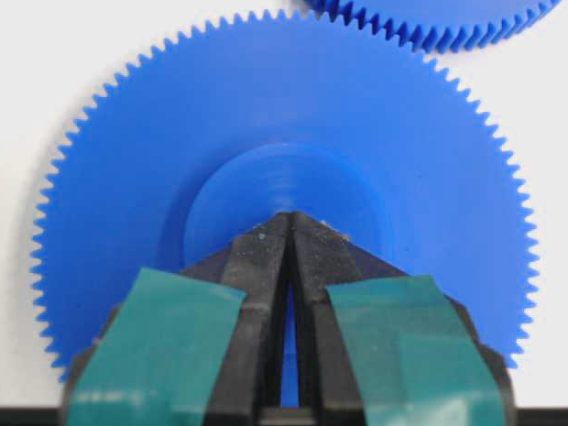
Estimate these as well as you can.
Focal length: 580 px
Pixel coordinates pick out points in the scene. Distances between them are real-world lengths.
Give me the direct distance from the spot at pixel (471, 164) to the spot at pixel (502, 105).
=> 1.8 cm
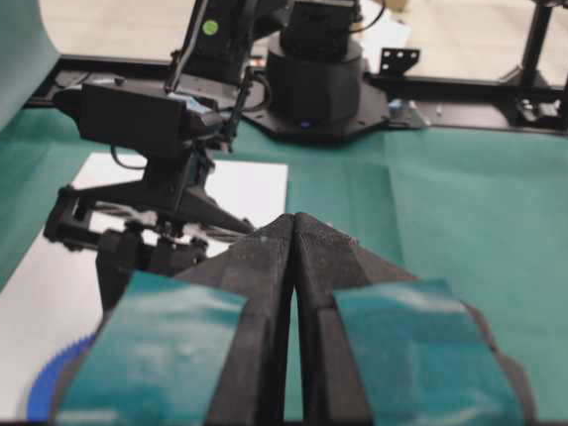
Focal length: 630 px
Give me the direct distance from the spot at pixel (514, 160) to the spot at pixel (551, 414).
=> 36.0 cm
